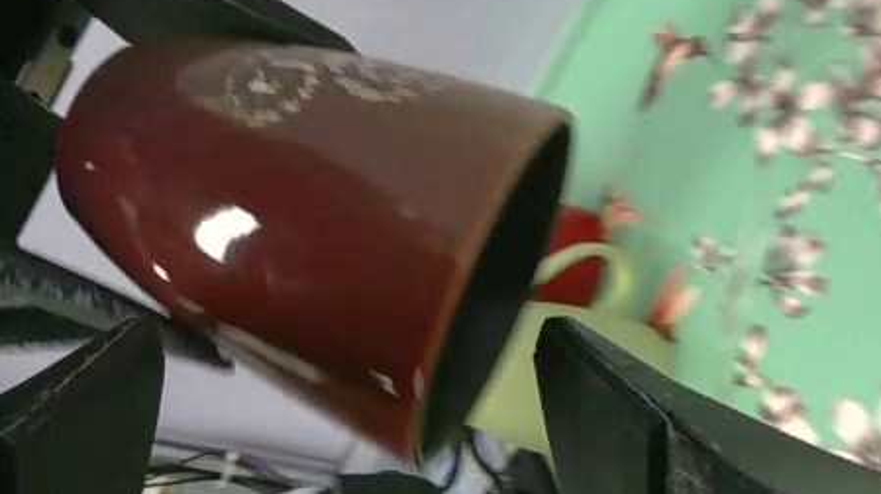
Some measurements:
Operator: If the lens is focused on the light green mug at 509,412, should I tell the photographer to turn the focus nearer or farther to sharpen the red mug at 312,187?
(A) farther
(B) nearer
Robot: (B)
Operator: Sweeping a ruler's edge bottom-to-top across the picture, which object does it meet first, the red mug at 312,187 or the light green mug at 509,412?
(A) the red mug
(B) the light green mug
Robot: (B)
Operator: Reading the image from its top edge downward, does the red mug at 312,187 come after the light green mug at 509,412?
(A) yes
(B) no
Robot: (B)
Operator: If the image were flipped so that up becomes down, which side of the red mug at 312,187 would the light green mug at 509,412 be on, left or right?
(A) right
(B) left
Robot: (A)
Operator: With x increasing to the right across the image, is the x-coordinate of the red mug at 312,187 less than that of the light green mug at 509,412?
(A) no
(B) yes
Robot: (B)
